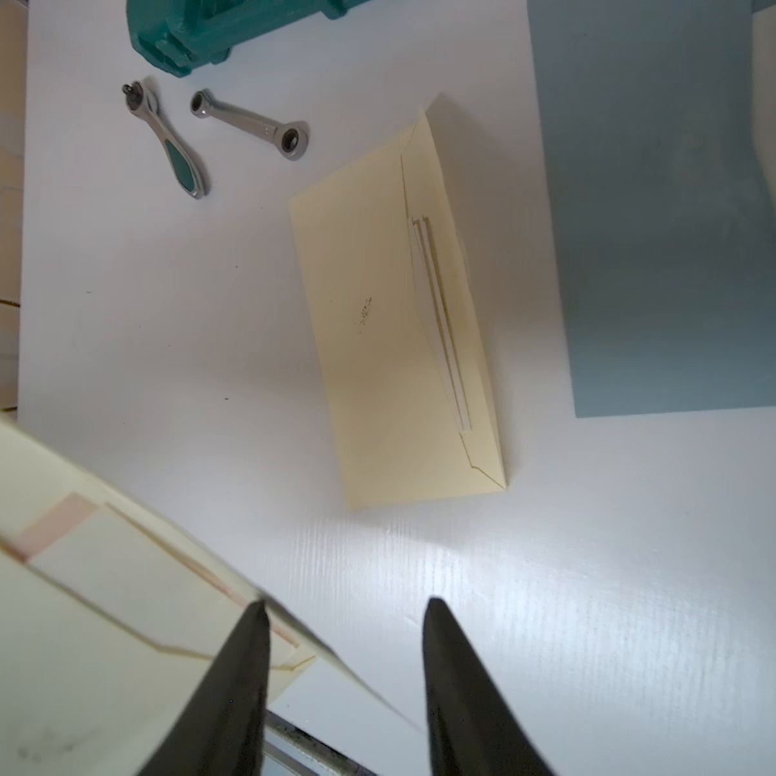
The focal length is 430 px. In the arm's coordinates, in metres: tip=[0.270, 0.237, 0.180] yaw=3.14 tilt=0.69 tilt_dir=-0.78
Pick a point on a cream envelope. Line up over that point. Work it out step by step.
Cream envelope: pixel (401, 357)
Where the gripper would land: (343, 628)
Offset right in the picture ≈ -0.062 m (as if seen from straight overhead; perspective puts the point's pixel right of the landing spot)
Offset up in the picture ≈ 0.066 m
Picture right, in the arm's axes = (cos(yaw), sin(yaw)) = (cos(3.14), sin(3.14)) = (-1.000, 0.002)
Picture up, in the arm's axes = (-sin(yaw), cos(yaw)) = (-0.002, -1.000)
Move = offset right × picture right + offset up × picture up = -0.062 × (-1.000, 0.002) + 0.066 × (-0.002, -1.000) = (0.062, -0.066) m
Target = tip + move = (0.270, 0.237) + (0.062, -0.066) = (0.332, 0.171) m
Distance to move = √(0.062² + (-0.066)²) = 0.091 m
Lined up before moving (within 0.02 m)? 0.091 ≥ 0.02, so no
